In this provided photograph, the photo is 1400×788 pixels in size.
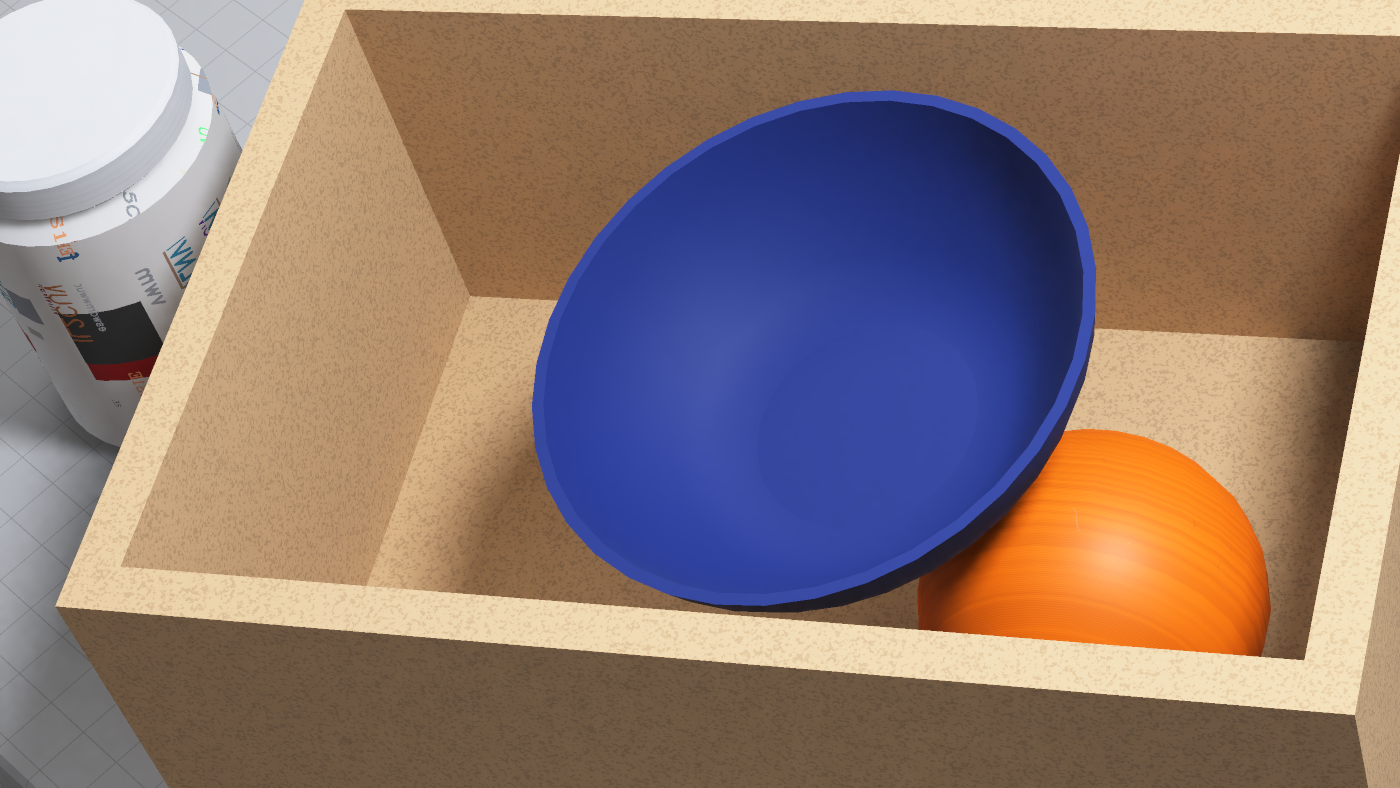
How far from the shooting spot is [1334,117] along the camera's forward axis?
36.61 inches

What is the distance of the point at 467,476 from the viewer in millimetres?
1039

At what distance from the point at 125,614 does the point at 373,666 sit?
5.9 centimetres

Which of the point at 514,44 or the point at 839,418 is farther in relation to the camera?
the point at 514,44

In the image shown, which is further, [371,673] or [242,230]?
[242,230]

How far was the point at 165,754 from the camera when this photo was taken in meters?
0.935

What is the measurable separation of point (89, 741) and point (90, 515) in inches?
3.00

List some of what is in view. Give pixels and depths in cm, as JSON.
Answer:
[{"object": "bowl", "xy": [817, 353], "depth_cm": 93.9}]

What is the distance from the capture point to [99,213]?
3.271 feet

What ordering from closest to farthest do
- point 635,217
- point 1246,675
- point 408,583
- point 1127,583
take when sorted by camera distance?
point 1246,675, point 1127,583, point 635,217, point 408,583

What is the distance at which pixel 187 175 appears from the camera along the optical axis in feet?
3.297

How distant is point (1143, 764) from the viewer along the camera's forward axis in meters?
0.826

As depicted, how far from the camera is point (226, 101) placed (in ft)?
3.790

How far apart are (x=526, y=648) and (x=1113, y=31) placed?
211 mm

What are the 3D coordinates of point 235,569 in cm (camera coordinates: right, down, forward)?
(-11.4, 4.3, 94.9)

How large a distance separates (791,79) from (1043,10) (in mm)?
71

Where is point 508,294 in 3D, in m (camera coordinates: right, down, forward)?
(-0.053, -0.028, 1.074)

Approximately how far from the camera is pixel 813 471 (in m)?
0.920
